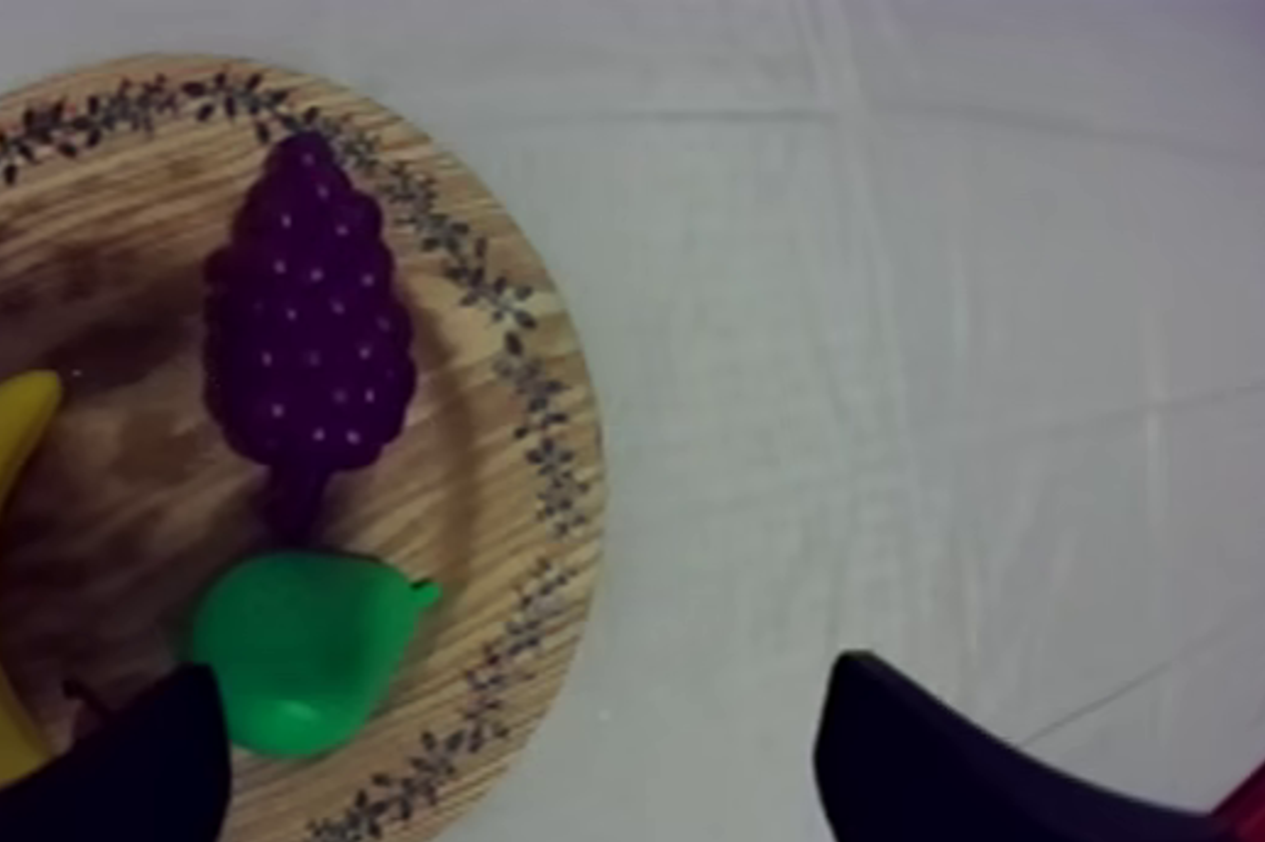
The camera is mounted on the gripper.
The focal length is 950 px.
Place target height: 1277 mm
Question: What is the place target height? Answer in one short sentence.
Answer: The place target height is 1277 mm.

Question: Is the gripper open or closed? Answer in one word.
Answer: Open

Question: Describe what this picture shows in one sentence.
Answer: Two dark gripper fingers are over a pale cloth and a round wooden plate with a leafy border, which holds toy fruit including purple grapes, a green pear and something yellow.

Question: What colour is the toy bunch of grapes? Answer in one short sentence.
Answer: The toy bunch of grapes is purple.

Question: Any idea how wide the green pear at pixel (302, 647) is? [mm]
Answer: 72 mm

